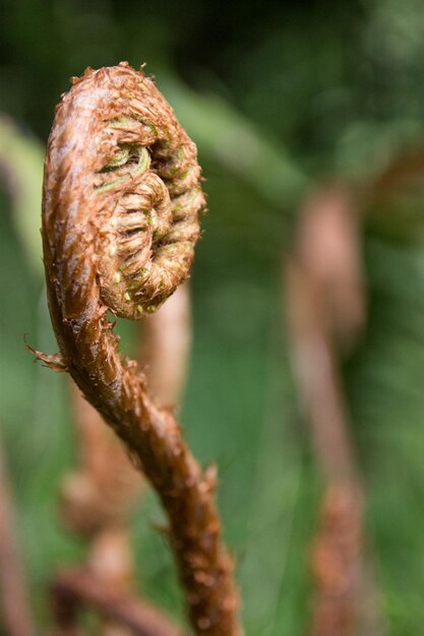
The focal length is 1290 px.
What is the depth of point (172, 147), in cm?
23.5
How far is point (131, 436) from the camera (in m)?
0.244
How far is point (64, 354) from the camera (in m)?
0.224
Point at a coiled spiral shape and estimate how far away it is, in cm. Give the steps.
Position in the image: (130, 184)
Edges: (104, 68), (157, 308)
Span in pixels = √((157 − 104)² + (308 − 68)²) = 246 px
Real span ≈ 4.3 cm
Distance = focal length × real span / span in pixels = 1290 × 4.3 / 246 = 22.5 cm
